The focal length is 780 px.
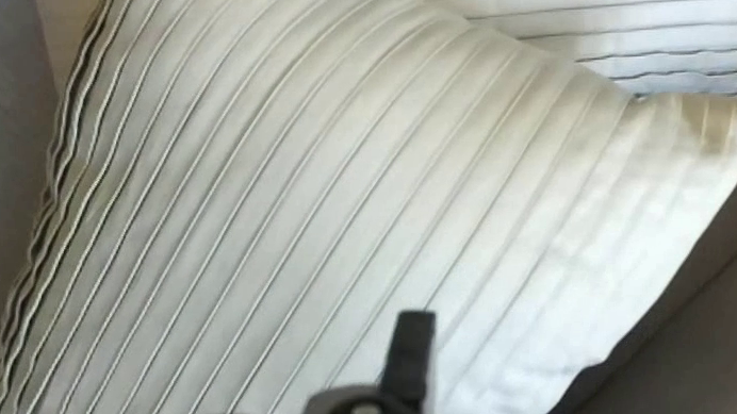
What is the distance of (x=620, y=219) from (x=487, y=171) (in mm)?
56

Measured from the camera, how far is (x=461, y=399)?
0.991ft

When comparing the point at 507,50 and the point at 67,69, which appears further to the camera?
the point at 67,69

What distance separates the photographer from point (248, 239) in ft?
0.998

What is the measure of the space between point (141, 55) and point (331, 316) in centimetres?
12.5

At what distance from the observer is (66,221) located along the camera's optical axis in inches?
13.72

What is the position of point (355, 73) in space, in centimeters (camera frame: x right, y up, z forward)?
(-0.4, 4.9, 30.1)

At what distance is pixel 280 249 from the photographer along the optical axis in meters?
0.300

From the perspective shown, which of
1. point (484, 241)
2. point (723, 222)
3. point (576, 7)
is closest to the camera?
point (484, 241)

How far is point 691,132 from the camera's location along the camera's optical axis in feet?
0.992

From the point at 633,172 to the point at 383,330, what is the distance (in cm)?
11.3

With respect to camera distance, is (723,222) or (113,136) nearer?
(113,136)

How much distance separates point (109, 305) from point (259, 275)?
2.79 inches

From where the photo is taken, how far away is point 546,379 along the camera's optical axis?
0.999ft

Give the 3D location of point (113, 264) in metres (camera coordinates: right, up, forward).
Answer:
(-0.101, -0.024, 0.332)

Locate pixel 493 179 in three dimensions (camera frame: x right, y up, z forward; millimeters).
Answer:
(47, 10, 289)

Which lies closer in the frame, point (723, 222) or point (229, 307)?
point (229, 307)

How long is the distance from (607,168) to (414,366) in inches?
7.28

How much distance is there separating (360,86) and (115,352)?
146 millimetres

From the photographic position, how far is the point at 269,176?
0.301m

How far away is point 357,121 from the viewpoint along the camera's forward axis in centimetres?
29.6

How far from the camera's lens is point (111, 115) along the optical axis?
0.334 metres

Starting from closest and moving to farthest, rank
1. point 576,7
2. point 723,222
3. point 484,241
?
point 484,241 → point 576,7 → point 723,222
